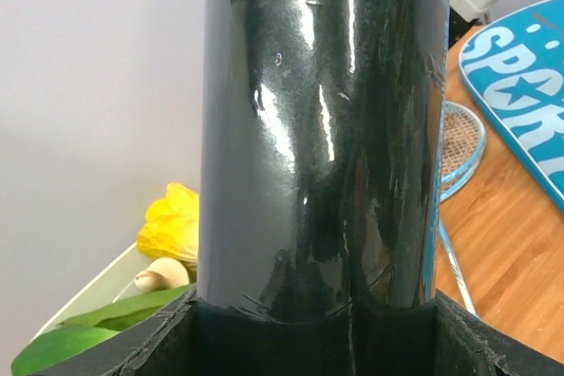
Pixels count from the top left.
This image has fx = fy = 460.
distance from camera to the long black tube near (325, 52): 3.7 in
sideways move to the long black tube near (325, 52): 0.1 in to the right
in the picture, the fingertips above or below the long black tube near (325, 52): below
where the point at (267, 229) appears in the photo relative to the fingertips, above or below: above
